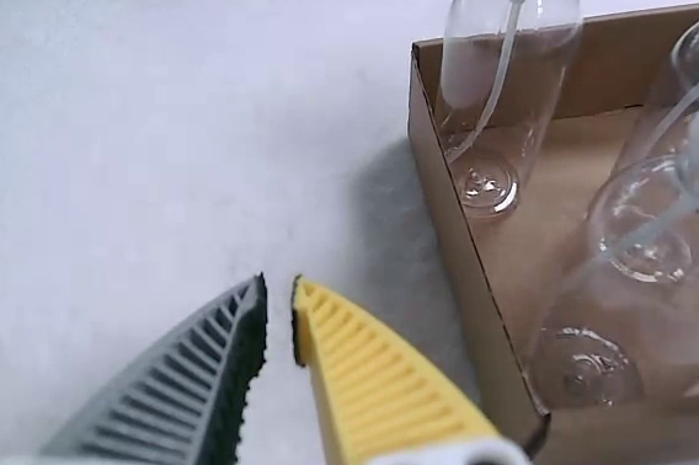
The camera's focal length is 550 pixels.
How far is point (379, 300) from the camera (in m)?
0.210
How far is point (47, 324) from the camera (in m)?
0.222
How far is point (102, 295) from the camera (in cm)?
22.7
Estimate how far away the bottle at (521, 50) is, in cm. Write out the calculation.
True size ≈ 4.0 cm
Opposite edges: (446, 31), (569, 62)
Size in pixels = √((569 − 446)² + (62 − 31)²) = 127 px
Depth = focal length × true size / size in pixels = 550 × 4.0 / 127 = 17.3 cm
